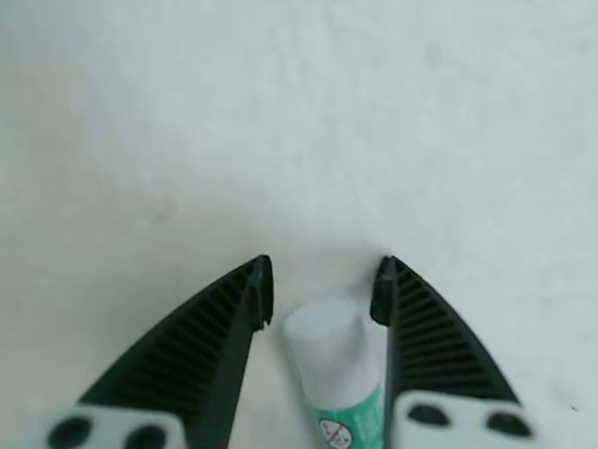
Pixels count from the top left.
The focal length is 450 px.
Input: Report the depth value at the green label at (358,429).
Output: 13.9 cm
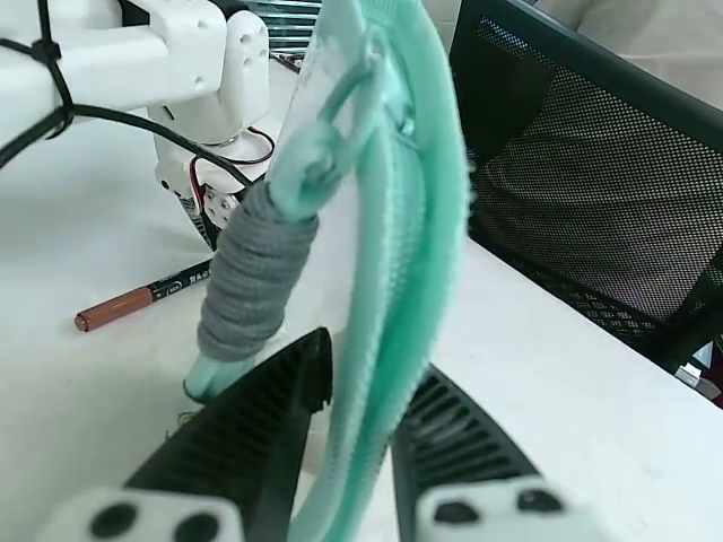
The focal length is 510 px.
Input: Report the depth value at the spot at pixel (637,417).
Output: 33.0 cm
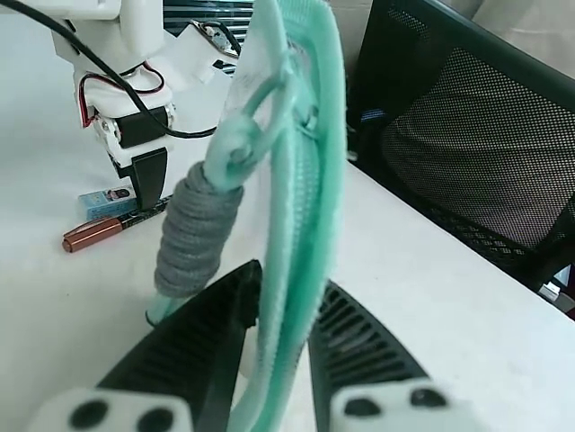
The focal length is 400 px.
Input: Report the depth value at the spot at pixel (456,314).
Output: 32.6 cm
